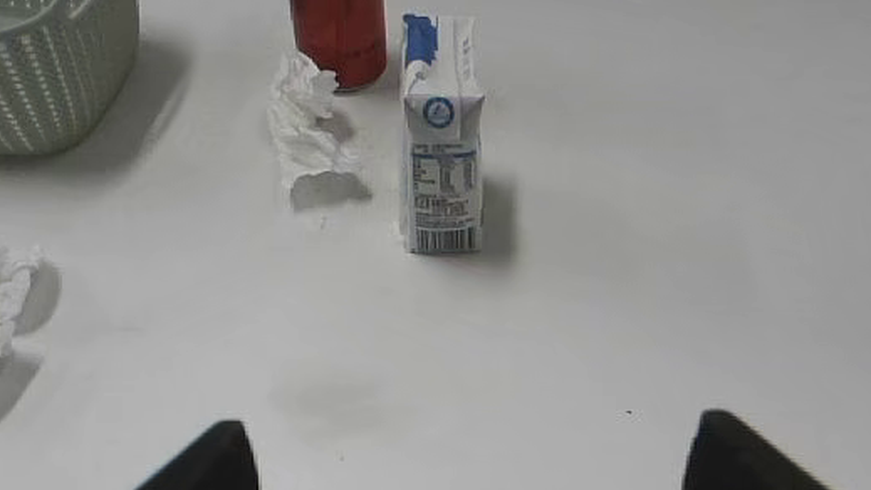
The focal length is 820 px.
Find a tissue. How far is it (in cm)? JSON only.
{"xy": [301, 94], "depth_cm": 47.2}
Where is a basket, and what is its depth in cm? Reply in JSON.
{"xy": [73, 36], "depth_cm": 43.1}
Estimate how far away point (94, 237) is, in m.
0.44
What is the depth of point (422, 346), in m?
0.41
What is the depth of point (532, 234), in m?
0.45
